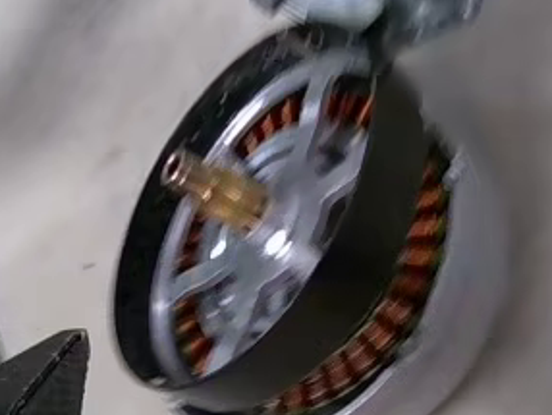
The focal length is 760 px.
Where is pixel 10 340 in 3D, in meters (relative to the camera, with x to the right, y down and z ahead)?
(-0.097, 0.049, 0.273)

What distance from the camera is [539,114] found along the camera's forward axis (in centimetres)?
17.0

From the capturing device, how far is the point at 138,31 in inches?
11.52

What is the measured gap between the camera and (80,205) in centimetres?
27.5

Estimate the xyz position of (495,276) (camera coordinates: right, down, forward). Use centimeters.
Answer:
(4.4, 1.4, 15.2)

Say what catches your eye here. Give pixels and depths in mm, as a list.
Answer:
- spoked rotor (284, 234): 160 mm

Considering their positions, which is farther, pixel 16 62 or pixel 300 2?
pixel 16 62

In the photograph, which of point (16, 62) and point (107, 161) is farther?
point (16, 62)

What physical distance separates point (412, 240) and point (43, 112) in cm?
22.0

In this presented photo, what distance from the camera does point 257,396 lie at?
0.145 m

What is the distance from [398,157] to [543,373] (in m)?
0.053

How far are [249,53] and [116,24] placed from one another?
0.137 m

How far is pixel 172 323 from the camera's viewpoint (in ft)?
0.580

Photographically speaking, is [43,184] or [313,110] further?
[43,184]

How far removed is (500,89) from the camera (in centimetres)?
17.8

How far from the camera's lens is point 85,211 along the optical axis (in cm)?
27.0

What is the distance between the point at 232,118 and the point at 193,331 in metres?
0.052

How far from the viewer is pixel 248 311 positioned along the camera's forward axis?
0.162 metres
